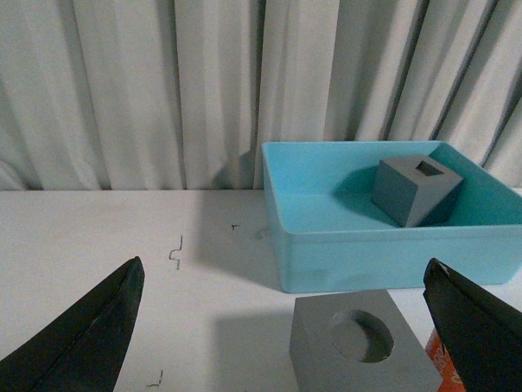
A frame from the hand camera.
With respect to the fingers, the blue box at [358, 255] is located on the right.
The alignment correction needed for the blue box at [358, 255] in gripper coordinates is 0.119 meters right and 0.189 meters down.
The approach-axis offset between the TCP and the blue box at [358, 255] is 0.221 meters.
